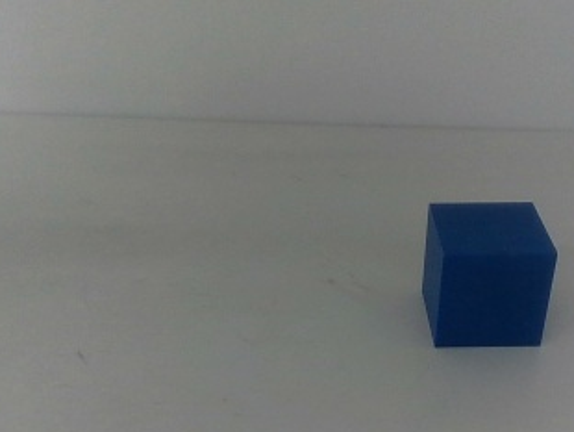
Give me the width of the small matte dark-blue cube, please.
59 mm
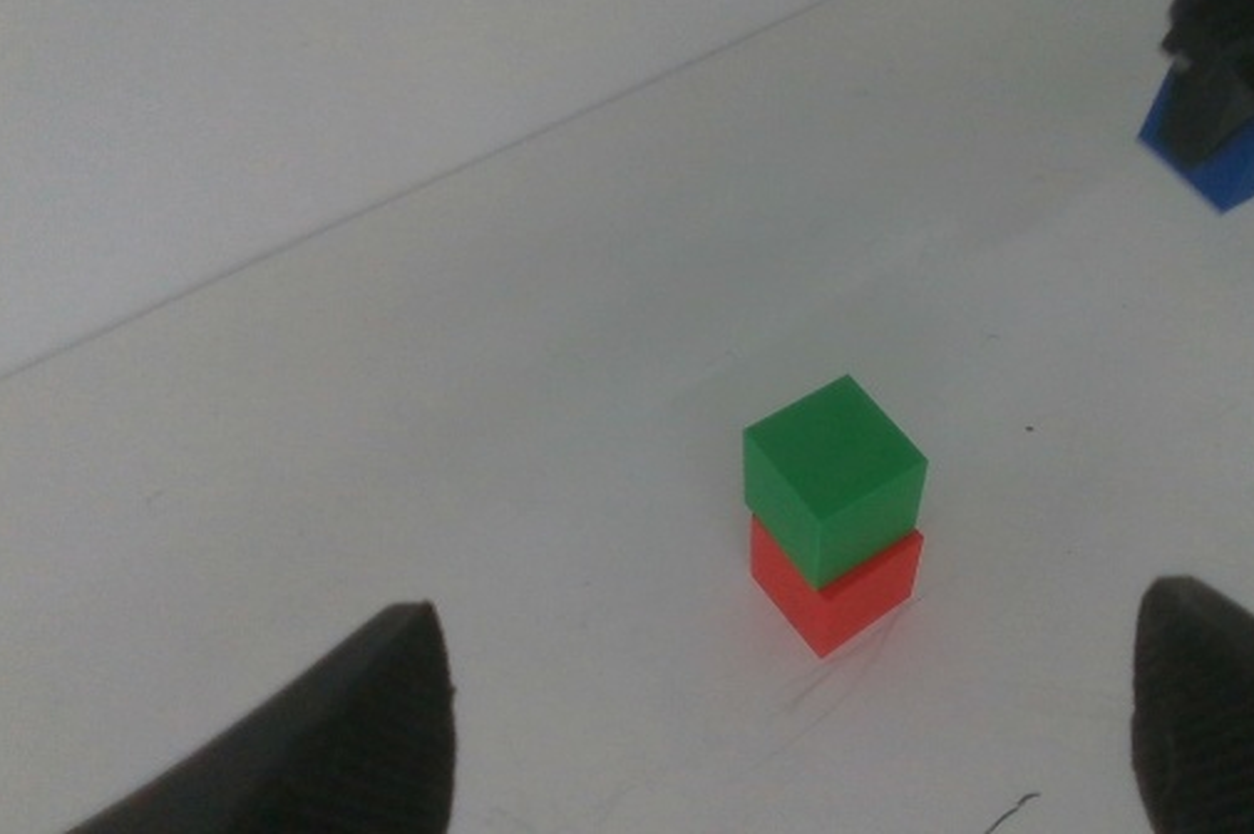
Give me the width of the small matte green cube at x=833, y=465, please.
65 mm
